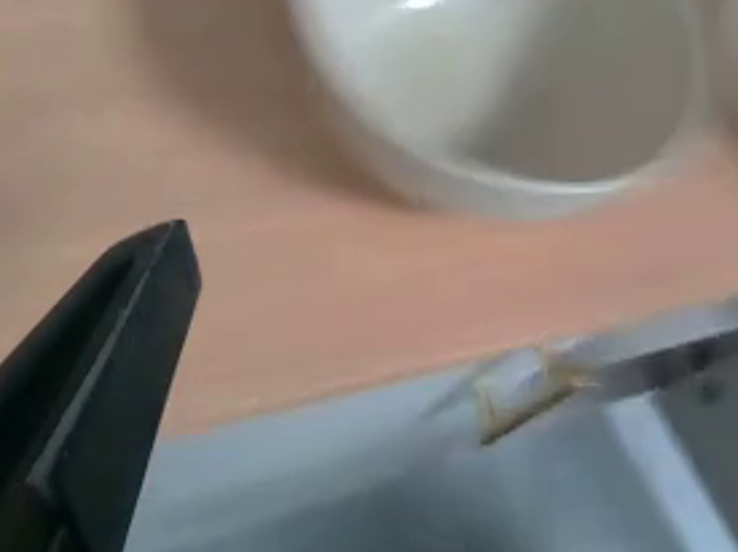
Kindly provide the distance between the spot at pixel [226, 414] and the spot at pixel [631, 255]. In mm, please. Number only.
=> 171
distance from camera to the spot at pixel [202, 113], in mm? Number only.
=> 318
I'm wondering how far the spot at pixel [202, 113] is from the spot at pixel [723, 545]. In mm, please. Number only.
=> 1105
